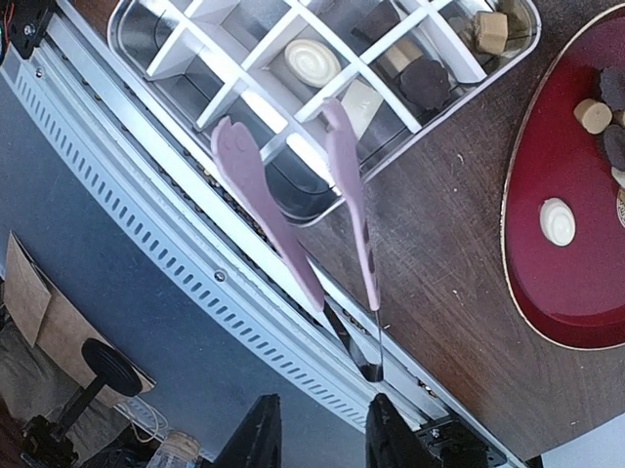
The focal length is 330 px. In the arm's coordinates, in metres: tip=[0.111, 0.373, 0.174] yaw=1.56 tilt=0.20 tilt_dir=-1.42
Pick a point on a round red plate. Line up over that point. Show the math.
Round red plate: pixel (567, 288)
Spot straight below the gripper: (363, 210)
Error right in the image: about 0.188 m
Error up in the image: about -0.060 m
Image right, in the arm's axes = (cos(yaw), sin(yaw)) = (cos(1.56), sin(1.56)) = (0.011, 1.000)
Image up, in the arm's axes = (-sin(yaw), cos(yaw)) = (-1.000, 0.011)
Move = error right * image right + error up * image up = 0.188 * (0.011, 1.000) + (-0.060) * (-1.000, 0.011) = (0.062, 0.187) m
Goal = tip + move = (0.111, 0.373) + (0.062, 0.187) = (0.173, 0.560) m
Length of the move = sqrt(0.062^2 + 0.187^2) = 0.197 m
Lined up before the move (within 0.02 m)? 0.197 >= 0.02, so no
